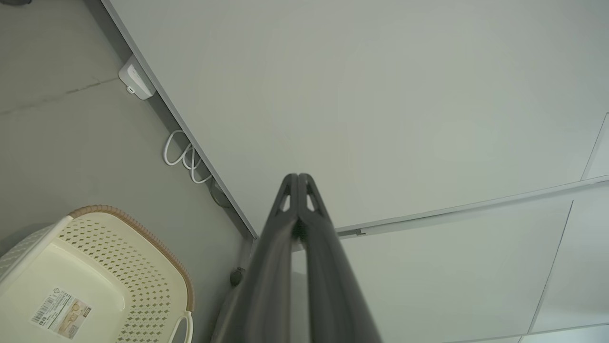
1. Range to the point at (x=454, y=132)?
654 mm, roughly.
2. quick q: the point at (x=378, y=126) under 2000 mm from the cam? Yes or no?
yes
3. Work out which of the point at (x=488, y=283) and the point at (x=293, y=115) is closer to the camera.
The point at (x=293, y=115).
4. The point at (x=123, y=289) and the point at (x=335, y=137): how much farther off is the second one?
It's 226 mm farther away.
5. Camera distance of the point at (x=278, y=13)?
It's 516 mm away.
